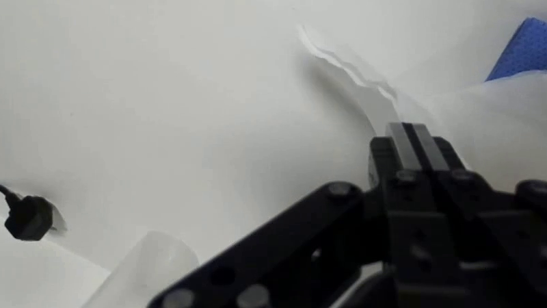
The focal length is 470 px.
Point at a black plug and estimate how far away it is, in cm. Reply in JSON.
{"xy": [29, 222], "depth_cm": 53.9}
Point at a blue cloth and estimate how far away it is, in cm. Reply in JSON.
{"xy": [542, 45], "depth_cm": 25.5}
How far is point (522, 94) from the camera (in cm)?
27.2
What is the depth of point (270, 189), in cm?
41.6
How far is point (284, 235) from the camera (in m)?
0.10
